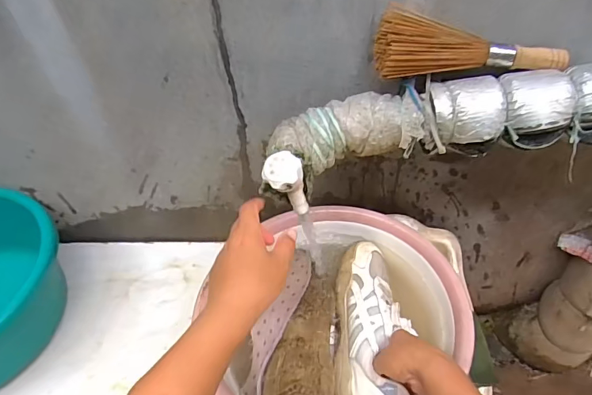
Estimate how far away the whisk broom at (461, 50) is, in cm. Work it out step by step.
Endpoints: (373, 49), (567, 50)
Physical size ≈ 23.9 cm
Size in pixels = sqrt((567 - 373)^2 + (50 - 49)^2) = 194 px
Focal length ≈ 420 px
Distance = focal length * physical size / size in pixels = 420 * 23.9 / 194 = 51.7 cm
